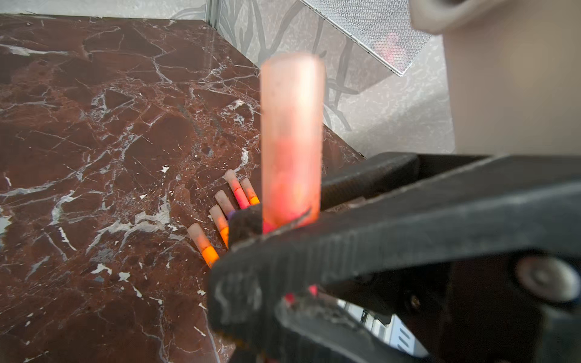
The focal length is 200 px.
Q1. depth of the spot at pixel (202,40)
Measure in inches.
A1. approx. 22.3 inches

Q2. Which is closest to the camera between the spot at pixel (47,36) and the spot at pixel (120,262)?
A2. the spot at pixel (120,262)

Q3. how far away is the spot at pixel (206,143) from the camera in this shot
Measure in inches.
A3. approx. 14.5 inches

